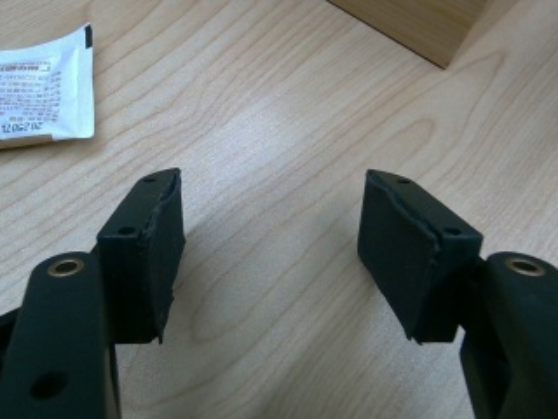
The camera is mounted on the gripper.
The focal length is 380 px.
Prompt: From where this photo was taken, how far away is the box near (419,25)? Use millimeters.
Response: around 139 mm

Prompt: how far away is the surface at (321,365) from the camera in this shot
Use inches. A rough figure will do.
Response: around 4 in

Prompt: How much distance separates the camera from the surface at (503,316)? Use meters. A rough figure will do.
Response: around 0.06 m

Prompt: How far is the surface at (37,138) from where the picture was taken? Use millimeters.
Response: around 110 mm

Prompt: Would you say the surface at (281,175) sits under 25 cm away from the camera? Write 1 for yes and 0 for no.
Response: 1

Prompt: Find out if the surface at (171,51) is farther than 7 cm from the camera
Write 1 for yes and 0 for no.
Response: 1

